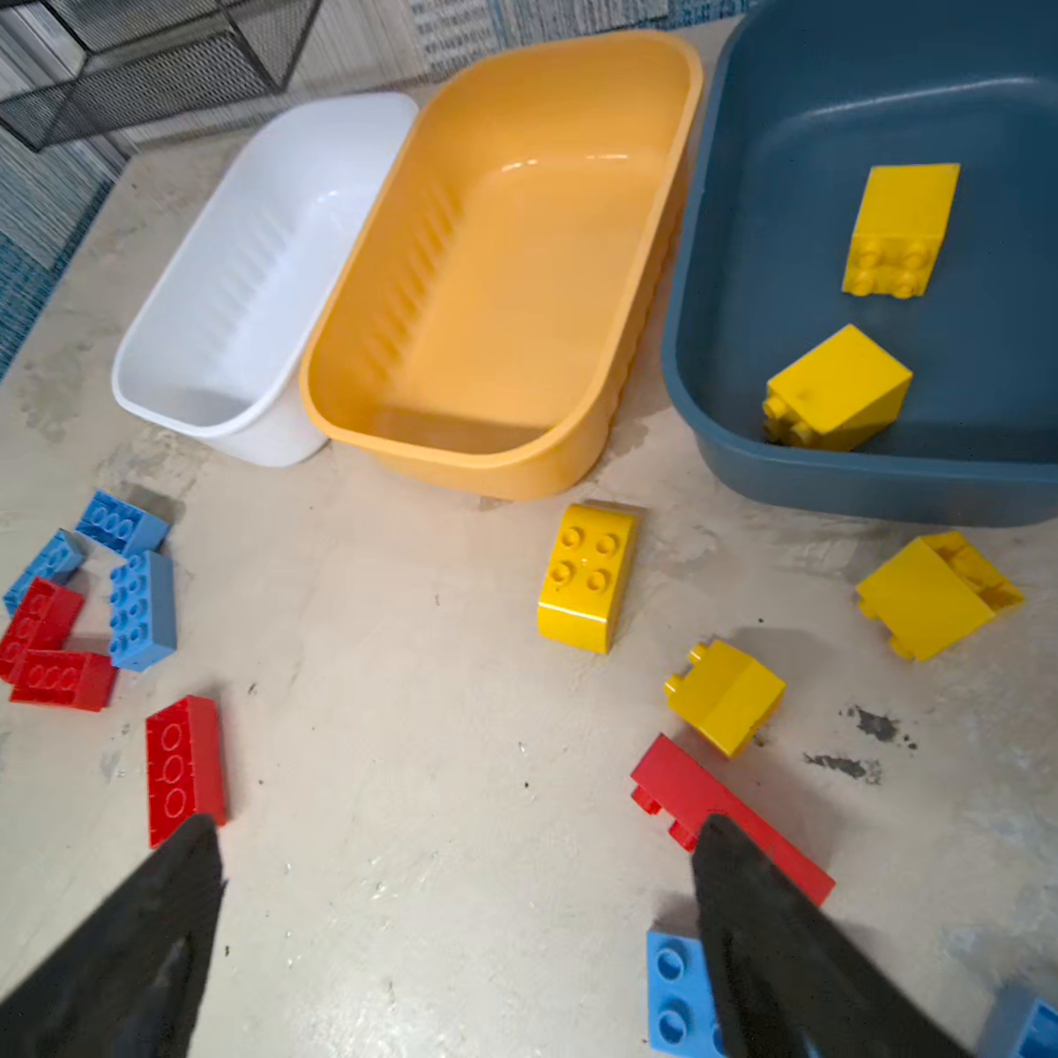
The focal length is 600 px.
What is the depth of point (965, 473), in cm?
17.8
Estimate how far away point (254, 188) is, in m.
0.444
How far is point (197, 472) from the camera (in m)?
0.424
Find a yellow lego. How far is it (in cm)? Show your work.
Position in the image: (935, 592)
Endpoints: (890, 633), (984, 558)
Apparent size = sqrt((984 - 890)^2 + (633 - 558)^2) = 120 px
Actual size: about 4.2 cm
Distance = focal length * actual size / apparent size = 600 * 4.2 / 120 = 21.0 cm
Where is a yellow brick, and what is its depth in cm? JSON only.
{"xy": [834, 398], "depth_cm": 23.2}
